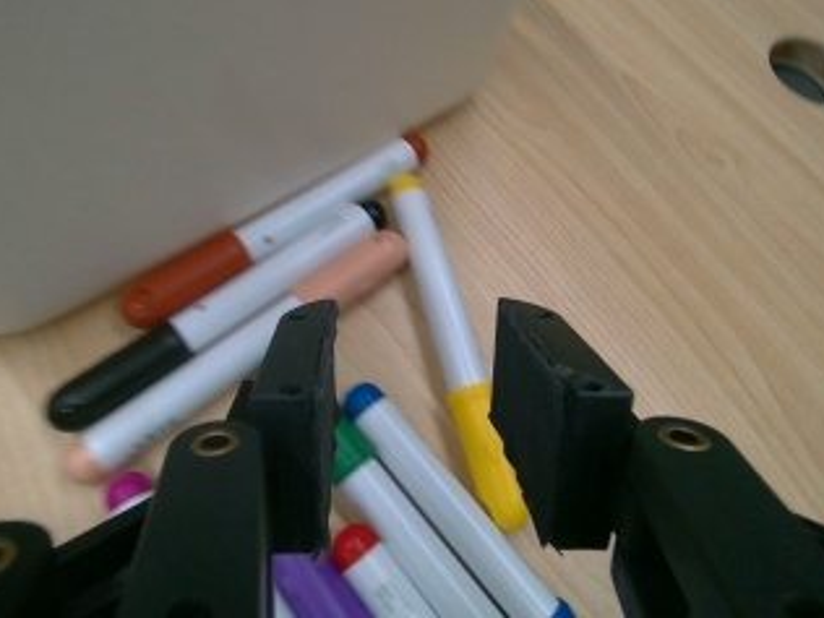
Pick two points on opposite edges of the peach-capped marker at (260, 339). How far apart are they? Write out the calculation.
Physical size ~ 13.3 cm
Endpoints: (68, 472), (403, 242)
Size in the image = sqrt((403 - 68)**2 + (472 - 242)**2) = 406 px
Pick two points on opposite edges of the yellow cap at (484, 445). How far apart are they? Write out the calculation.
Physical size ~ 4.7 cm
Endpoints: (467, 386), (509, 531)
Size in the image = sqrt((509 - 467)**2 + (531 - 386)**2) = 151 px
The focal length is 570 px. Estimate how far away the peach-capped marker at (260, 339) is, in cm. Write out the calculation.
Distance = focal length * physical size / size in the image = 570 * 13.3 / 406 = 18.7 cm
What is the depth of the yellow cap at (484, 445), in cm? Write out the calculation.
Distance = focal length * physical size / size in the image = 570 * 4.7 / 151 = 17.7 cm
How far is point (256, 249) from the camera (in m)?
0.203
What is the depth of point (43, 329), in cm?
19.6
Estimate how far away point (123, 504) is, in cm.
16.5
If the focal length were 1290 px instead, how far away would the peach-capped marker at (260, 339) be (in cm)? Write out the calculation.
Distance = focal length * physical size / size in the image = 1290 * 13.3 / 406 = 42.3 cm
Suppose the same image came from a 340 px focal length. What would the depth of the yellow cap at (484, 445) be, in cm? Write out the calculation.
Distance = focal length * physical size / size in the image = 340 * 4.7 / 151 = 10.6 cm
